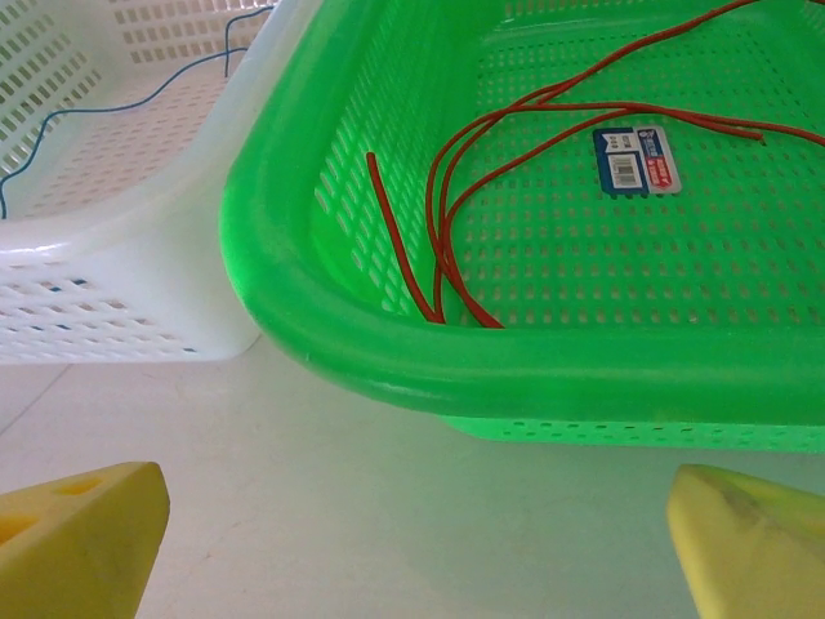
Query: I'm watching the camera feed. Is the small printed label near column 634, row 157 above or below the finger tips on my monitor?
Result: In the shot, the small printed label near column 634, row 157 is above the finger tips.
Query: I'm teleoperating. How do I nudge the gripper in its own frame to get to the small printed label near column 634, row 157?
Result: The hand-frame displacement from the fingertips to the small printed label near column 634, row 157 is 0.106 meters right, 0.028 meters up and 0.184 meters forward.
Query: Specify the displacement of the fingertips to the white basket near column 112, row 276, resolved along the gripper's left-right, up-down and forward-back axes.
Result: 0.080 meters left, 0.021 meters up and 0.053 meters forward from the fingertips.
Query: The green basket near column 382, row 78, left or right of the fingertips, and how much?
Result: Approximately 0.014 meters left.
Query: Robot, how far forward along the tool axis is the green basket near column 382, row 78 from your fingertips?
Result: 0.152 meters in the pointing direction.
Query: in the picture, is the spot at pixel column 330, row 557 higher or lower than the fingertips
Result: In the picture, the spot at pixel column 330, row 557 appears lower than the fingertips.
